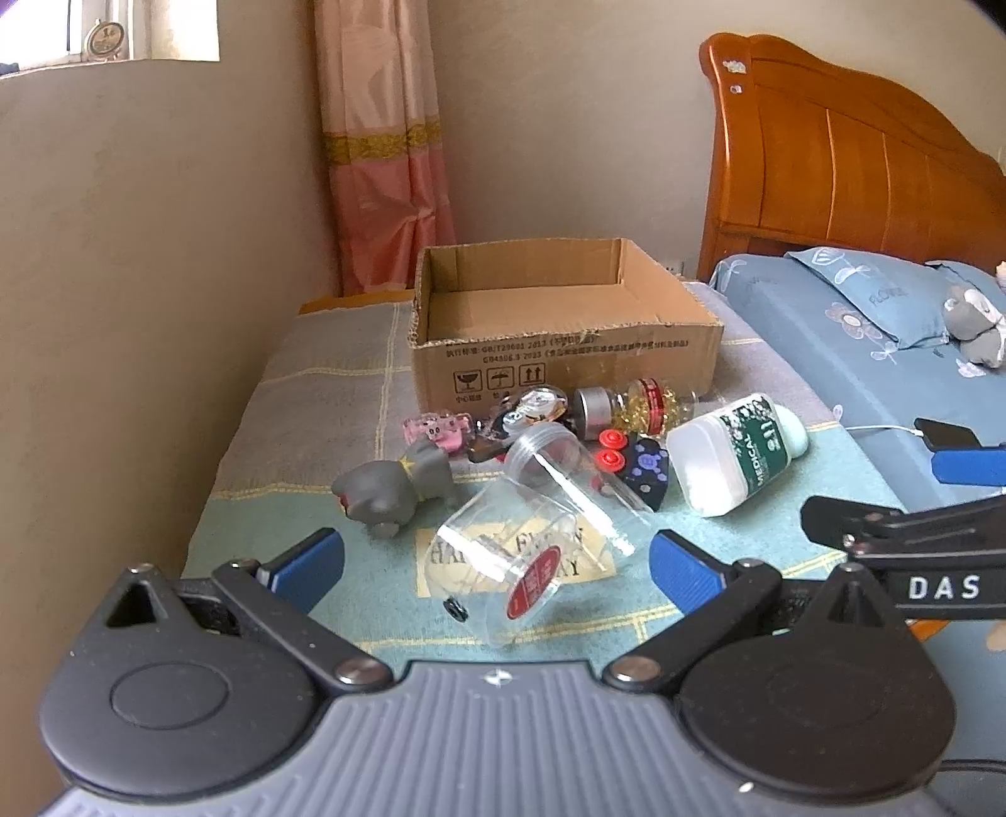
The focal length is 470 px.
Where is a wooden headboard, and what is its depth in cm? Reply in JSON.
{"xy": [822, 154], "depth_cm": 87.0}
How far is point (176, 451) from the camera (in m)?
0.361
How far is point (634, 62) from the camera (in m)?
0.882
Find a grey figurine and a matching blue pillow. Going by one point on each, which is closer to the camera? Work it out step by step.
Grey figurine: pixel (378, 494), depth ≈ 26.8 cm
Matching blue pillow: pixel (871, 285), depth ≈ 77.4 cm
Comparison: 26.8 < 77.4
Closer: grey figurine
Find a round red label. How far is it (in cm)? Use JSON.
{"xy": [542, 569], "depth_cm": 22.1}
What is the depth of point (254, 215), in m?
0.521
